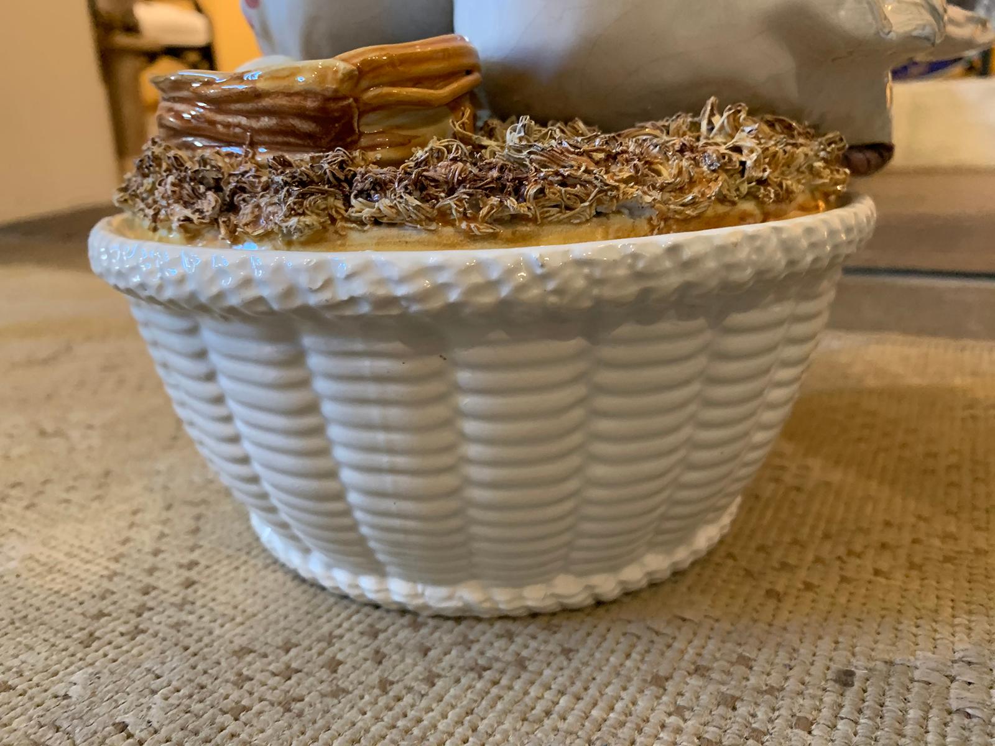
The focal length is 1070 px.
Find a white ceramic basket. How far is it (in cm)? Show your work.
Position in the image: (490, 400)
Edges: (179, 412), (794, 388)
Size in pixels = √((794 − 179)² + (412 − 388)²) = 615 px
Physical size ≈ 23.0 cm
Distance from the camera = focal length × physical size / size in pixels = 1070 × 23.0 / 615 = 40.0 cm
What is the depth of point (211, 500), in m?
0.57
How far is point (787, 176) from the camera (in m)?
0.41
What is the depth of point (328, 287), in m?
0.36
